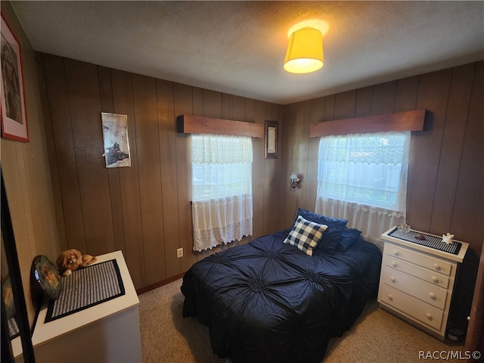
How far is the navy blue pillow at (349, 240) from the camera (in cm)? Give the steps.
Endpoints: (356, 229), (340, 251)
Real size ~ 30.1 cm
Size in pixels = sqrt((356 - 340)**2 + (251 - 229)**2) = 27 px
Focal length ~ 210 px
Depth = focal length * real size / size in pixels = 210 * 30.1 / 27 = 234.1 cm
